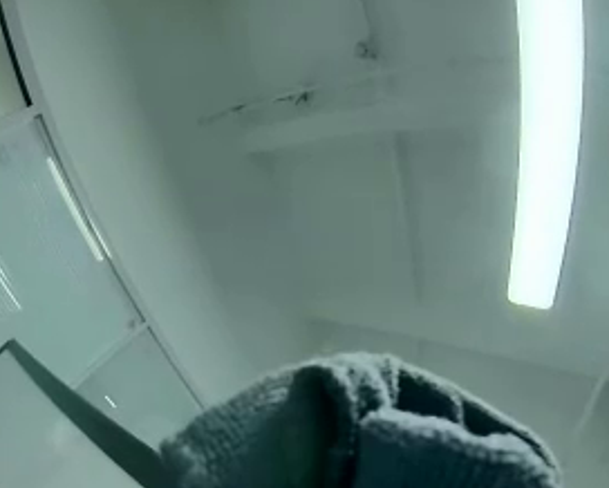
Input: How far from the camera would you say pixel (439, 327) is? Answer in a sentence.
Output: Pixel (439, 327) sits about 238 centimeters away.
Input: Please tell me the depth of pixel (350, 426) as seen from the camera. Tell me briefly.
Output: Depth: 6 centimeters.
Input: Find which of pixel (191, 307) and pixel (249, 468) lies farther from the camera. Answer in a sentence.
Output: That would be pixel (191, 307).
